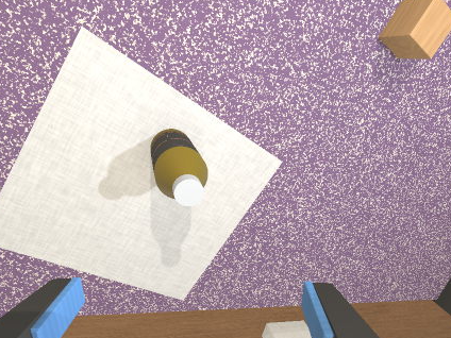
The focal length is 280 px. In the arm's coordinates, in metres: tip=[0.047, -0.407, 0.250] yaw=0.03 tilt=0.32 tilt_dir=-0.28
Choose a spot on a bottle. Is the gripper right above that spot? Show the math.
Bottle: at (178, 167)
Where the gripper would land: (146, 105)
Offset right in the image ~ 0.023 m
Offset up in the image ~ -0.047 m
Image right, in the arm's axes = (cos(yaw), sin(yaw)) = (cos(0.03), sin(0.03)) = (1.000, 0.030)
Image up, in the arm's axes = (-sin(yaw), cos(yaw)) = (-0.030, 1.000)
Move = offset right * image right + offset up * image up = 0.023 * (1.000, 0.030) + (-0.047) * (-0.030, 1.000) = (0.024, -0.046) m
Goal = tip + move = (0.047, -0.407) + (0.024, -0.046) = (0.071, -0.453) m
Length of the move = sqrt(0.024**2 + (-0.046)**2) = 0.052 m
Lined up (within 0.02 m)? 0.052 >= 0.02, so no
